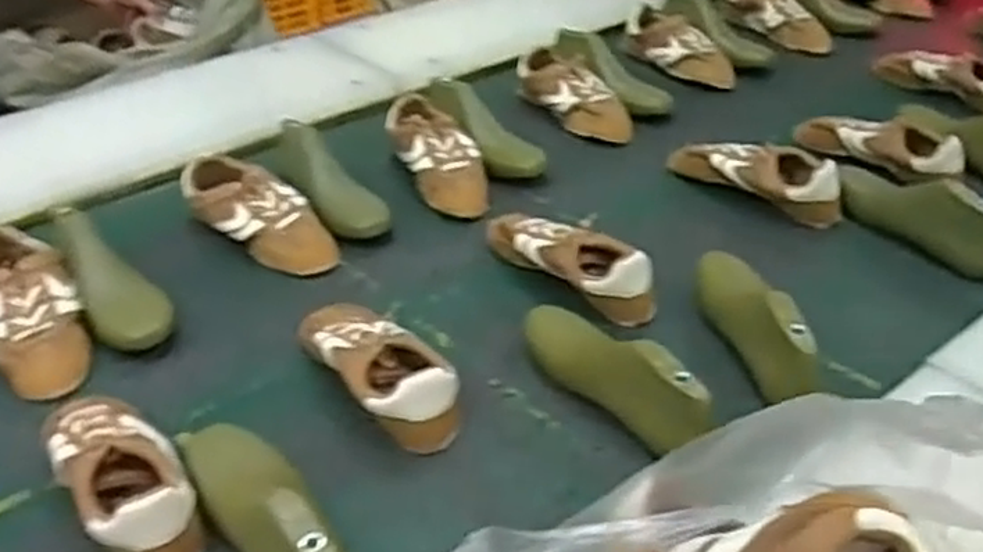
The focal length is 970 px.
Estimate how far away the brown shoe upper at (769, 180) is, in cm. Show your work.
Opposite edges: (669, 153), (841, 215)
Physical size ~ 23.0 cm
Apparent size = sqrt((841 - 669)**2 + (215 - 153)**2) = 183 px
Distance = focal length * physical size / apparent size = 970 * 23.0 / 183 = 121.9 cm
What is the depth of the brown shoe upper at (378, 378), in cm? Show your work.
Opposite edges: (323, 306), (454, 440)
Physical size ~ 18.0 cm
Apparent size = sqrt((454 - 323)**2 + (440 - 306)**2) = 187 px
Distance = focal length * physical size / apparent size = 970 * 18.0 / 187 = 93.4 cm
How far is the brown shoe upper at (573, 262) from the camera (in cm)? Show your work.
Opposite edges: (488, 220), (655, 316)
Physical size ~ 21.2 cm
Apparent size = sqrt((655 - 488)**2 + (316 - 220)**2) = 193 px
Distance = focal length * physical size / apparent size = 970 * 21.2 / 193 = 106.5 cm
